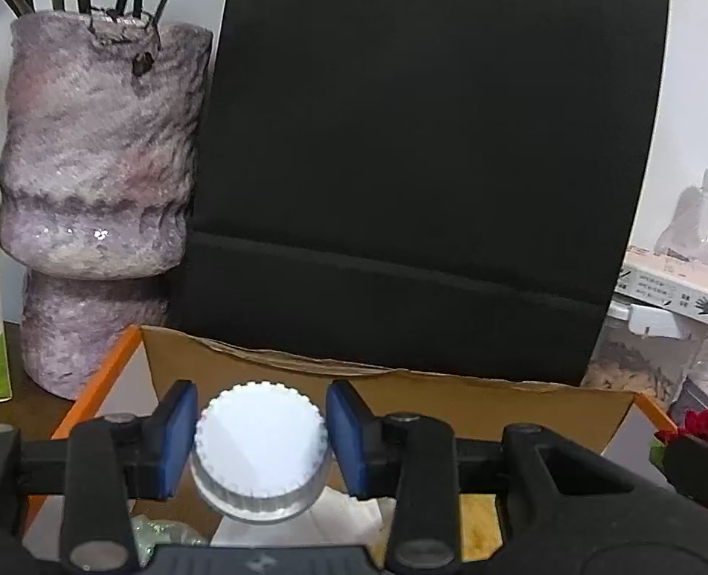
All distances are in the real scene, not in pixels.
I'd like to know the distance between the spot at pixel (25, 476) and the spot at pixel (329, 332).
Answer:
235 mm
I'd like to know the distance between the spot at pixel (229, 451) and the spot at pixel (704, 56).
Answer:
488 mm
I'd like to know the distance between the spot at pixel (27, 275) and the spot at pixel (581, 332).
Answer:
352 mm
Does the gap between the lens and the spot at pixel (704, 56) exceed 200 mm? Write 1 for yes and 0 for no.
Answer:
1
With the spot at pixel (229, 451) as zero, what's the depth of the spot at pixel (329, 332)?
Answer:
185 mm
Is distance camera to the spot at pixel (27, 275) smaller than 500 mm? Write 1 for yes and 0 for no.
Answer:
1
Quick sanity check: the spot at pixel (222, 258) more than 600 mm out from the camera? Write 1 for yes and 0 for no.
Answer:
0
